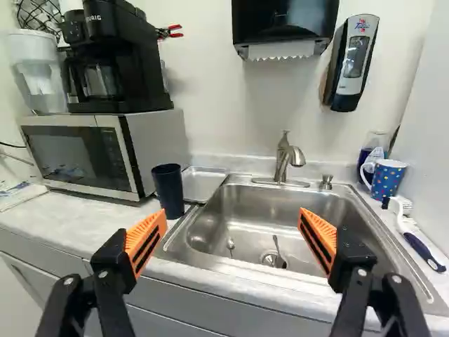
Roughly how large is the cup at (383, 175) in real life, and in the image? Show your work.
Real span ≈ 13.7 cm
Endpoints: (383, 159), (383, 197)
Apparent span = 197 - 159 = 38 px
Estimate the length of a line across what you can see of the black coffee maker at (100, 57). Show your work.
Real span ≈ 32.6 cm
Endpoints: (62, 62), (158, 50)
Apparent span = sqrt((158 - 62)^2 + (62 - 50)^2) = 97 px
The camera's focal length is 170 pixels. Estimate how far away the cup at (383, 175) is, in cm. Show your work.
Distance = focal length * real span / apparent span = 170 * 13.7 / 38 = 61.3 cm
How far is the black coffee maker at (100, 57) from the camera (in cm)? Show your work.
Distance = focal length * real span / apparent span = 170 * 32.6 / 97 = 57.1 cm
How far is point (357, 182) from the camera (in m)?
0.753
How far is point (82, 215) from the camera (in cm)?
56.3
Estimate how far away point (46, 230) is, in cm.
49.0
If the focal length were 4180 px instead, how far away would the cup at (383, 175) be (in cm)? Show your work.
Distance = focal length * real span / apparent span = 4180 * 13.7 / 38 = 1507.0 cm
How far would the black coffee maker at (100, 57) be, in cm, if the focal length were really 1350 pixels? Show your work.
Distance = focal length * real span / apparent span = 1350 * 32.6 / 97 = 453.7 cm
